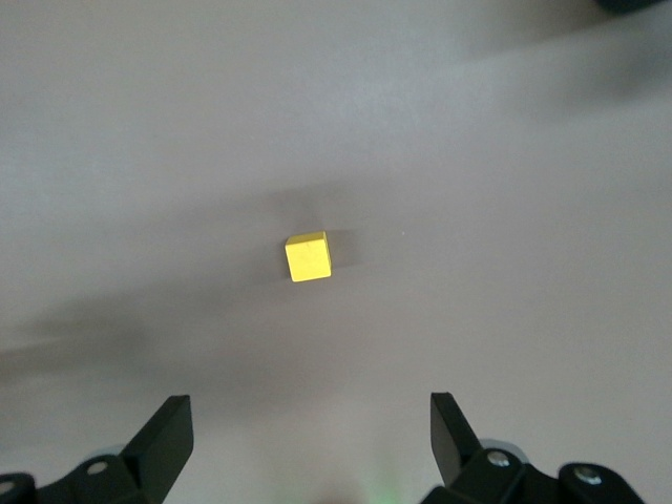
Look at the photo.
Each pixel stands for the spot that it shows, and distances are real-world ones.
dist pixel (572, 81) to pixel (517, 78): 0.07 m
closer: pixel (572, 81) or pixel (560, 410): Pixel (572, 81)
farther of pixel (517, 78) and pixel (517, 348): Pixel (517, 348)
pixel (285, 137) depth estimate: 0.51 m
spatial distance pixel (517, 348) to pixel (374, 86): 0.42 m
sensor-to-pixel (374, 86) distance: 0.50 m
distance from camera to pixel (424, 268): 0.56 m
